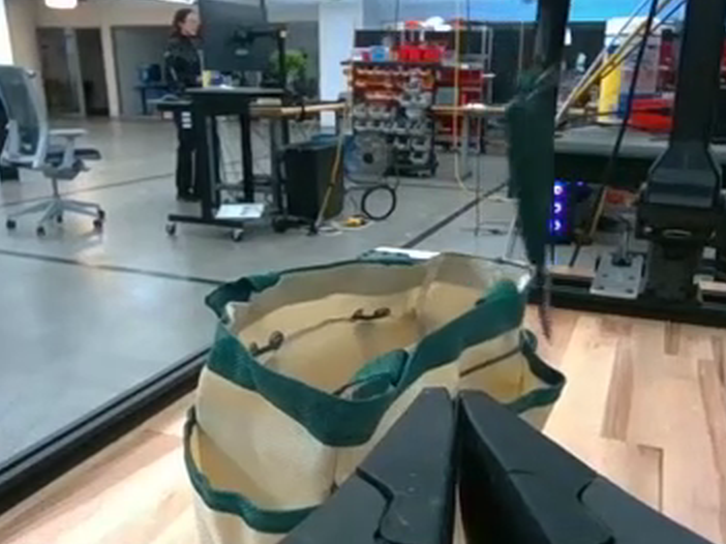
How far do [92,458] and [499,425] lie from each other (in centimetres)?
45.0

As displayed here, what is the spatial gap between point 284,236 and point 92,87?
7.996ft

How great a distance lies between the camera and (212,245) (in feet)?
12.217

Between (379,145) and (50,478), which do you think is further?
(379,145)

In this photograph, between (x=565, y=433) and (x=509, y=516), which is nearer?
(x=509, y=516)

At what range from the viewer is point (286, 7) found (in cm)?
477.9

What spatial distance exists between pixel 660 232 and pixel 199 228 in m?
3.572

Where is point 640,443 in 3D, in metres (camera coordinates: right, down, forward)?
(0.207, 0.128, 0.484)

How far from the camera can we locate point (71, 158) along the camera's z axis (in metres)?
3.860

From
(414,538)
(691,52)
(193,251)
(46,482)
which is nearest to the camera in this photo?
(414,538)

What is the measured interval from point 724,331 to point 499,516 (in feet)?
2.308

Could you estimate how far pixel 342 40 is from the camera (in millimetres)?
4790

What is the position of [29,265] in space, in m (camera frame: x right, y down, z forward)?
(-1.711, -0.029, 3.522)

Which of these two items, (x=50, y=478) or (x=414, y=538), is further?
(x=50, y=478)

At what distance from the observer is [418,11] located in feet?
15.271

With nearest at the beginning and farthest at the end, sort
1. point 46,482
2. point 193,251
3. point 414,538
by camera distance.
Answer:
1. point 414,538
2. point 46,482
3. point 193,251

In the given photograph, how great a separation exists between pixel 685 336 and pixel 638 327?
0.158ft

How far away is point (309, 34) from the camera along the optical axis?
4.831m

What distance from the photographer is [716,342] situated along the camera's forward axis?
0.656 m

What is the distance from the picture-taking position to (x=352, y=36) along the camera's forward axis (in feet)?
15.360

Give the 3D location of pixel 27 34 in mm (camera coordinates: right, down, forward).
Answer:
(-2499, -1775, 5172)

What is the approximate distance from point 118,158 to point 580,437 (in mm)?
5105

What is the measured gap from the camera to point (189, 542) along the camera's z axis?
38.6cm
